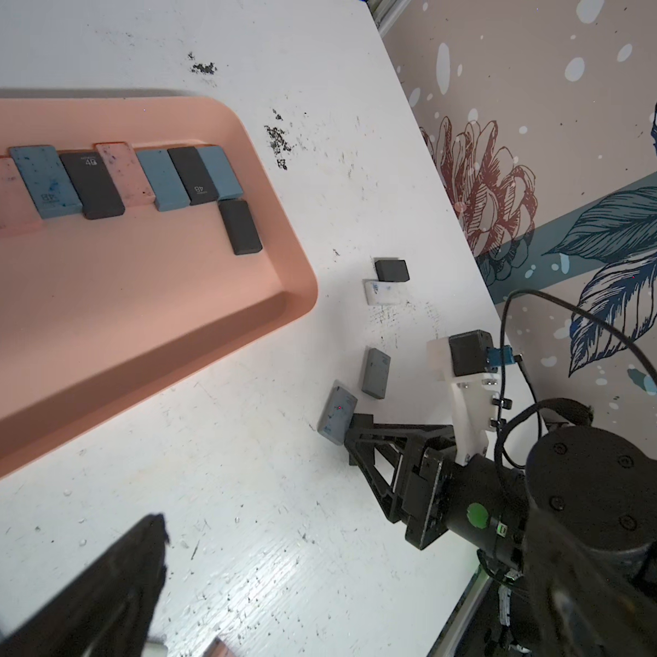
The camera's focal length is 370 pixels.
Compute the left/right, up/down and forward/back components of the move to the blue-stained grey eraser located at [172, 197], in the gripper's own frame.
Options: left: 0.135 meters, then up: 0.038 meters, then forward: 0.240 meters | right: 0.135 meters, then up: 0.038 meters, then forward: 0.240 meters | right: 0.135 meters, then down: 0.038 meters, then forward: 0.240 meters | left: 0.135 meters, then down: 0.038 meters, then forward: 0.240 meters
left: 0.135 meters, then up: 0.038 meters, then forward: 0.240 meters
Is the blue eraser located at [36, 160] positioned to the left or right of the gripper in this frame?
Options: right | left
left
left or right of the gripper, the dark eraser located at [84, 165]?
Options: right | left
left
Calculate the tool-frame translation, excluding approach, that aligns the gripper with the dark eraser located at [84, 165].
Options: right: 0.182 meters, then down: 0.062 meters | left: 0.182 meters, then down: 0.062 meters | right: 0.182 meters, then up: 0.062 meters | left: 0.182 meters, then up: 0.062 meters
left: 0.182 meters, then up: 0.062 meters
